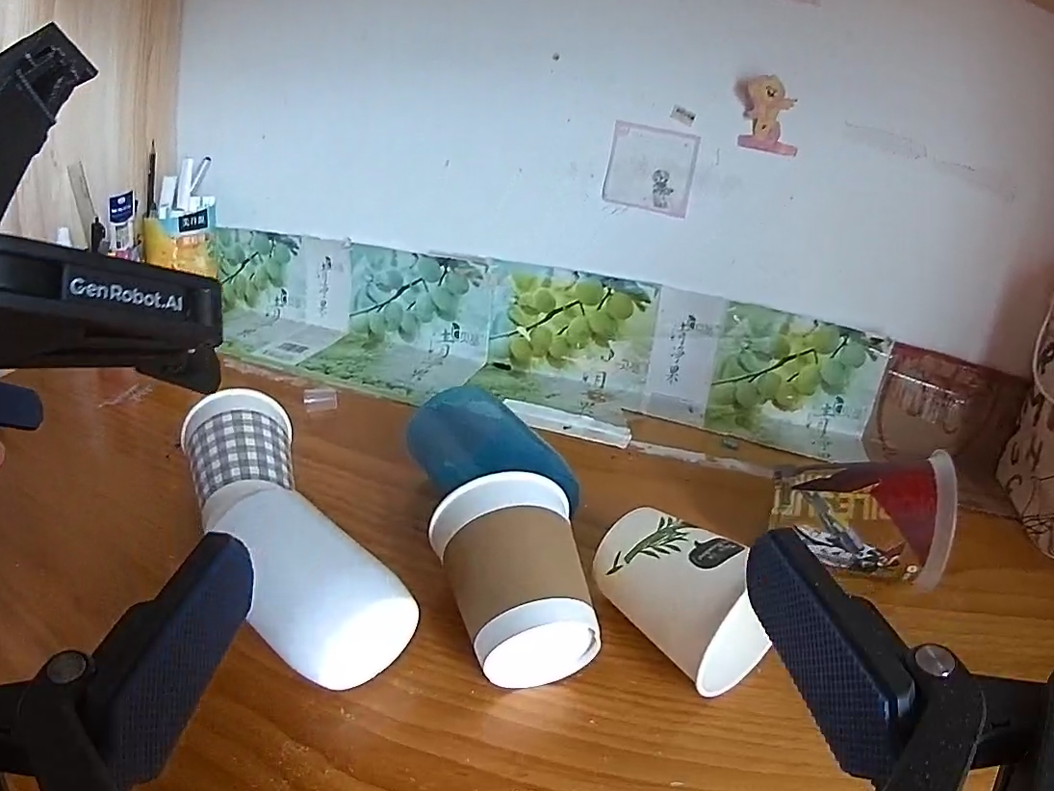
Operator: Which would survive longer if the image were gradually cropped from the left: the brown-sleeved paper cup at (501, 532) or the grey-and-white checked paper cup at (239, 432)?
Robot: the brown-sleeved paper cup
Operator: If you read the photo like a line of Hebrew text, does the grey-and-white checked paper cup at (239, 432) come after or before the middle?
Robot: after
